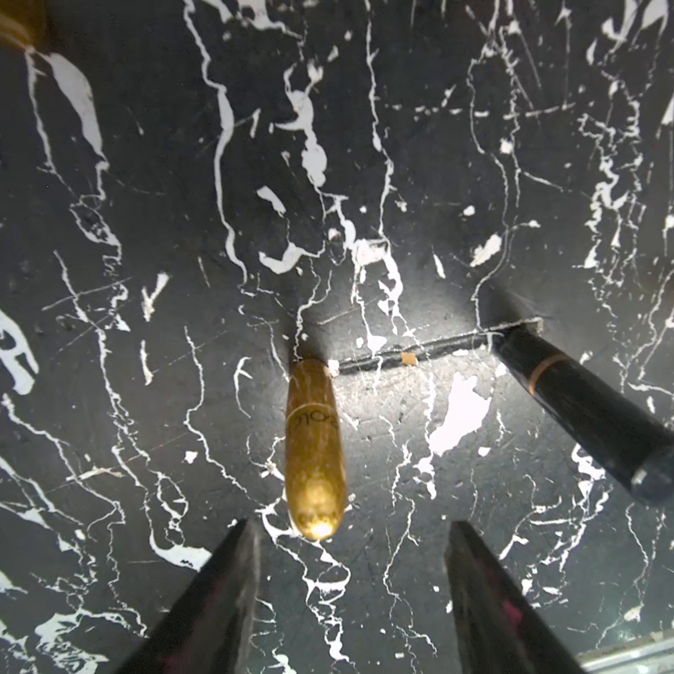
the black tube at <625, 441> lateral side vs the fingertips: right
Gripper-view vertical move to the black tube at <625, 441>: up
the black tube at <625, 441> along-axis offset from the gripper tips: 18 mm
